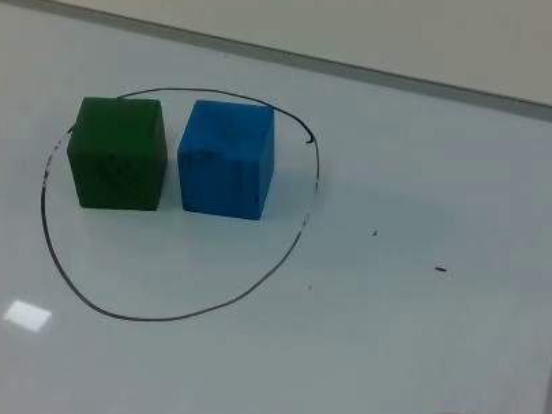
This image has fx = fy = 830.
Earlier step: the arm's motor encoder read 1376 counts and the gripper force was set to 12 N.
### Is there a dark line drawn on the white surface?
Yes, there is.

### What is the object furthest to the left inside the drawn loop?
It is a green cube.

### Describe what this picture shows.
A green cube and a blue cube sit side by side within a hand-drawn dark loop on a shiny white surface.

### depth of the blue cube at (x=228, y=158)
Tell me briefly.
Depth: 470 mm.

### From this vantage point, how far off is the green cube at (x=119, y=153)? Tell me briefly.
Estimated at 473 mm.

### Could you check which is nearer to the camera, the surface at (x=265, y=290) or the surface at (x=491, y=40)? Answer in a sentence.
It's the surface at (x=265, y=290).

### In this picture, how far from the camera is the surface at (x=81, y=373)? Answer in a sentence.
I'd estimate 426 mm.

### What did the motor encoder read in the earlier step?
1376 counts

